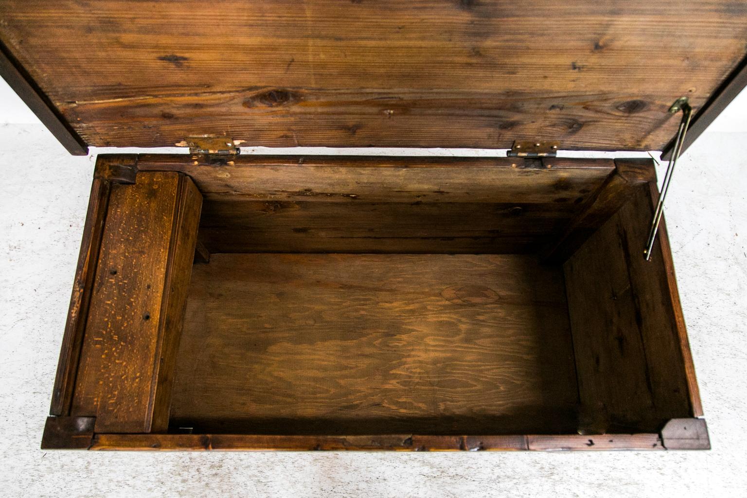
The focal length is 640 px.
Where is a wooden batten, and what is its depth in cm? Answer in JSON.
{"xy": [137, 305], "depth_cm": 106.0}
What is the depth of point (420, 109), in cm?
110.4
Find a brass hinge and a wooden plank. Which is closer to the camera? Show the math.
Brass hinge: pixel (210, 146), depth ≈ 117.0 cm
Wooden plank: pixel (373, 443), depth ≈ 98.8 cm
Depths: 98.8 < 117.0
Closer: wooden plank
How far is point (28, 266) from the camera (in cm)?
152.4
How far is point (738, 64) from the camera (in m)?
1.021
